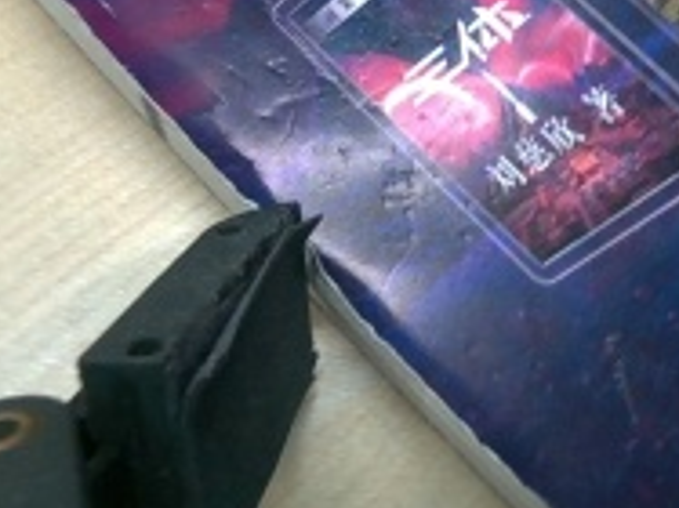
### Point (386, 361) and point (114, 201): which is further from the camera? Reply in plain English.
That would be point (114, 201).

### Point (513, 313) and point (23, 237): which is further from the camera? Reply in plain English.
That would be point (23, 237).

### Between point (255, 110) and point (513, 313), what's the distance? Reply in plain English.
~4.0 cm

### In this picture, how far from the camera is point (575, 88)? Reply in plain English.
The camera is 10.0 cm from point (575, 88).

